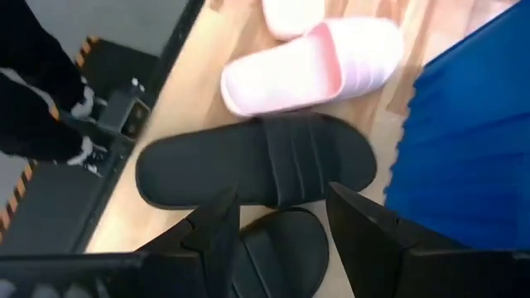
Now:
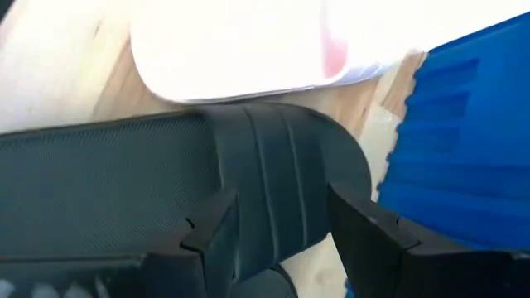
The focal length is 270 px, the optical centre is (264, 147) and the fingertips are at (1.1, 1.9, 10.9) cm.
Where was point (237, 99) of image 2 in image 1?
[280, 112]
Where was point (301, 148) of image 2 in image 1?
[319, 143]
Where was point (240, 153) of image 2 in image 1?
[281, 147]
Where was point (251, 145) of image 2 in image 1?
[287, 142]
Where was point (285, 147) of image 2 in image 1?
[308, 143]
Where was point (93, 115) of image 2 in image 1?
[203, 125]
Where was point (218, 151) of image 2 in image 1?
[268, 146]
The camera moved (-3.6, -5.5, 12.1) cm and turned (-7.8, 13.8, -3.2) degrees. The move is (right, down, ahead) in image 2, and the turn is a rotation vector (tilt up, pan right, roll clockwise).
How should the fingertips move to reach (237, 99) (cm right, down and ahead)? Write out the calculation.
In image 1: (280, 112)
Lens distortion: small
Without the rotation = (280, 112) rotated by (7.8, -13.8, 3.2) degrees = (217, 72)
Parallax in y = 72 − 99 = -27 px
Pixels from centre = 72 − 147 = -75 px
Depth = (focal length × move down − pixels from centre × move ahead) ÷ parallax = (270 × (-5.5) − (-75) × 12.1) ÷ (-27) = (-1485 − (-907.5)) ÷ (-27) = -577.5 ÷ (-27) = 21.4 cm
Right of the camera = (x − centre x) × depth ÷ focal length = (237 − 264) × 21.4 ÷ 270 = -2.1 cm
Down from the camera = (y − centre y) × depth ÷ focal length = (99 − 147) × 21.4 ÷ 270 = -3.8 cm
From the fingertips = (right, down, depth) − fingertips = (-2.1, -3.8, 21.4) − (1.1, 1.9, 10.9) = (-3.2, -5.7, 10.5) cm
Between the fingers? no
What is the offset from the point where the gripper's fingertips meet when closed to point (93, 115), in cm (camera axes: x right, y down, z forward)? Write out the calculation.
In image 1: (203, 125)
Lens distortion: small
Without the rotation = (203, 125) rotated by (7.8, -13.8, 3.2) degrees = (129, 78)
Parallax in y = 78 − 115 = -37 px
Pixels from centre = 78 − 147 = -69 px
Depth = (focal length × move down − pixels from centre × move ahead) ÷ parallax = (270 × (-5.5) − (-69) × 12.1) ÷ (-37) = (-1485 − (-834.9)) ÷ (-37) = -650.1 ÷ (-37) = 17.6 cm
Right of the camera ≈ -11.3 cm
Down from the camera ≈ -2.1 cm
From the fingertips = (right, down, depth) − fingertips = (-11.3, -2.1, 17.6) − (1.1, 1.9, 10.9) = (-12.4, -4.0, 6.7) cm
Between the fingers? no
